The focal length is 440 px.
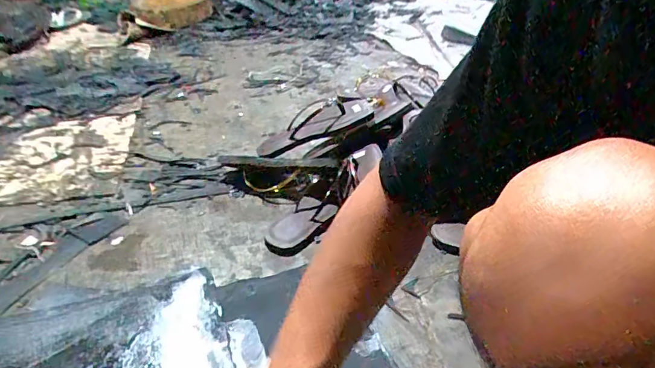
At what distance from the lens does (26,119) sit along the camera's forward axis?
1.141 meters

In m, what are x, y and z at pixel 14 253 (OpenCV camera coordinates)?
(-0.495, 0.110, 0.694)

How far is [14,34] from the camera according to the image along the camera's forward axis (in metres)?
1.880

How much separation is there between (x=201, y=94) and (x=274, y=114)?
0.258 metres

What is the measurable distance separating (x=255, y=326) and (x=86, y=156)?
0.628 m

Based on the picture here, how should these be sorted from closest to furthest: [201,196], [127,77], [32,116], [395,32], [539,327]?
1. [539,327]
2. [201,196]
3. [32,116]
4. [127,77]
5. [395,32]

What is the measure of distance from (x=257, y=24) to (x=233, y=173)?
112.0cm

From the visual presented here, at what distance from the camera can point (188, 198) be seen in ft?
2.711

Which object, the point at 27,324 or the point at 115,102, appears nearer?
the point at 27,324

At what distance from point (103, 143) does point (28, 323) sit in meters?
0.568

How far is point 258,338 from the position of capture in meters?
0.552

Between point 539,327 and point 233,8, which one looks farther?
point 233,8

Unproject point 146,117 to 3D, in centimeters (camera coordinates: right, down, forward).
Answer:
(-47.5, -17.5, 115.0)

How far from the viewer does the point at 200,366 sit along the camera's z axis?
520 mm

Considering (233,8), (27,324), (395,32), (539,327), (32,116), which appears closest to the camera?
(539,327)

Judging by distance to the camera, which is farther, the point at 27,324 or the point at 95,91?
the point at 95,91

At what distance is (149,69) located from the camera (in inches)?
57.92

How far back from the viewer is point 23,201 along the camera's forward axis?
81.1 centimetres

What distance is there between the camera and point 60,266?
2.191ft

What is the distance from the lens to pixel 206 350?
1.762 ft

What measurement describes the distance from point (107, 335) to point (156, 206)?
30.8cm

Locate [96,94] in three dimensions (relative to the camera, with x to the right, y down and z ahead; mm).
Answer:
(-665, -258, 1262)

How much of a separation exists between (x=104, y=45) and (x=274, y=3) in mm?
707
